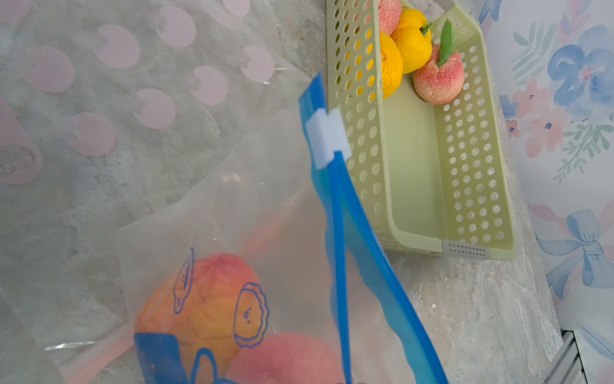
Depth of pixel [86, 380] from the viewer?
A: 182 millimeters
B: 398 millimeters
A
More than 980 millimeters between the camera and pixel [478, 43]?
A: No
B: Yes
A
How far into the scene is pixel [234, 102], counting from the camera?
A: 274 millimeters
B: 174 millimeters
A
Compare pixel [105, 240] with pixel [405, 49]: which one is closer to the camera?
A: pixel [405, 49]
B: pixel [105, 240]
B
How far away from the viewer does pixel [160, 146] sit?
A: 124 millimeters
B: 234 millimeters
B
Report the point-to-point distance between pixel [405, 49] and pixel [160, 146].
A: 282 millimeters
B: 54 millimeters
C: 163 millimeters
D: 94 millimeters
A
